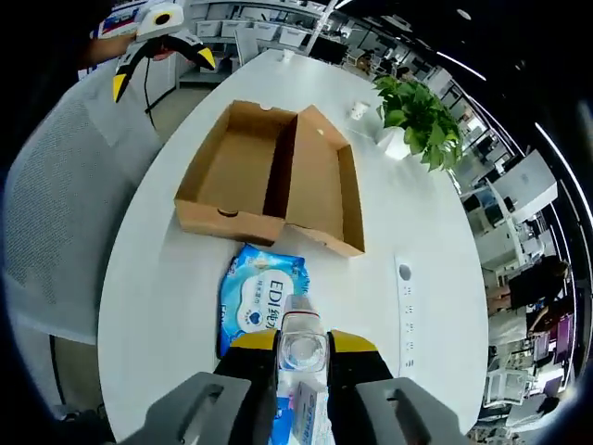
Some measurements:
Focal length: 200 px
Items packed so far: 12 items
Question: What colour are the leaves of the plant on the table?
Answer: The leaves are green.

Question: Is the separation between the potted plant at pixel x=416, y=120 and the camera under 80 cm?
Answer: yes

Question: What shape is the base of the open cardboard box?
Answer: Rectangular

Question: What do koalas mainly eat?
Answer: Koalas mainly eat eucalyptus leaves.

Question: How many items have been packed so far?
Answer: 12 items

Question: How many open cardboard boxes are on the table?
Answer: Just one

